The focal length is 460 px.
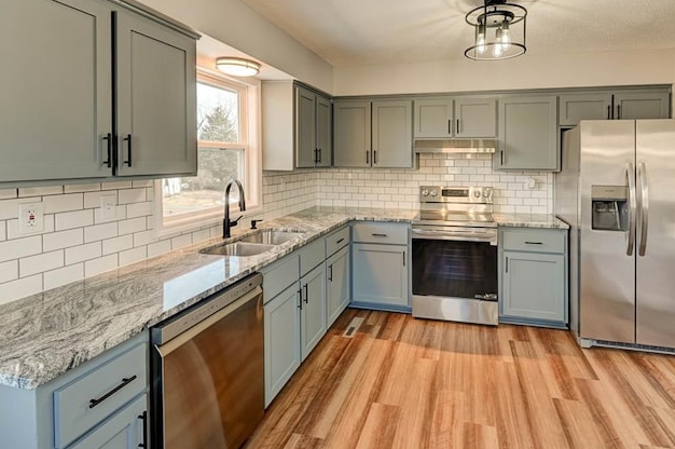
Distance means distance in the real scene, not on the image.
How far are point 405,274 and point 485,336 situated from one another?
0.86 meters

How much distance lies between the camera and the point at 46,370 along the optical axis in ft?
3.85

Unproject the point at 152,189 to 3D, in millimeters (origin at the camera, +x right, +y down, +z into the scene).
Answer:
(-1006, -191, 2510)

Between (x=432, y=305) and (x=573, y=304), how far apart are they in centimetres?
112

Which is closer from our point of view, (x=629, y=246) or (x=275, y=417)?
(x=275, y=417)

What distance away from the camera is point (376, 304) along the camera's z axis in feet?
14.2

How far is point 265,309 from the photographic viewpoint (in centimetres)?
244

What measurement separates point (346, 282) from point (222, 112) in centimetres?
182

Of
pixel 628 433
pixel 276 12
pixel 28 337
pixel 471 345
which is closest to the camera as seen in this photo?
pixel 28 337

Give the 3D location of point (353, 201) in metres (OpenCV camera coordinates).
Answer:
(0.17, -0.25, 4.98)

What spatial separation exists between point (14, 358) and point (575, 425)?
101 inches

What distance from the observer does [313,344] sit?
3.22 metres

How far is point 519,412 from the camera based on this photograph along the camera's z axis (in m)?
2.61

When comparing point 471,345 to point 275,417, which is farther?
point 471,345

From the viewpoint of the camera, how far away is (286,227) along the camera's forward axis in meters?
3.53

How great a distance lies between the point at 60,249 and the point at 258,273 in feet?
2.83

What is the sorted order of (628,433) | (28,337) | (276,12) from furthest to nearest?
(276,12) > (628,433) > (28,337)

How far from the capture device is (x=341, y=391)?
2.85 m

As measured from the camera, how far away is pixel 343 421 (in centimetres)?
252

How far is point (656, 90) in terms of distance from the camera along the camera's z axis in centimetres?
387

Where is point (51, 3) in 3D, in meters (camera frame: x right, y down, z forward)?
(-0.94, -0.72, 1.51)

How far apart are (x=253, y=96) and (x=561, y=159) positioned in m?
2.70

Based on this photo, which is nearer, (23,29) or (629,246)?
(23,29)
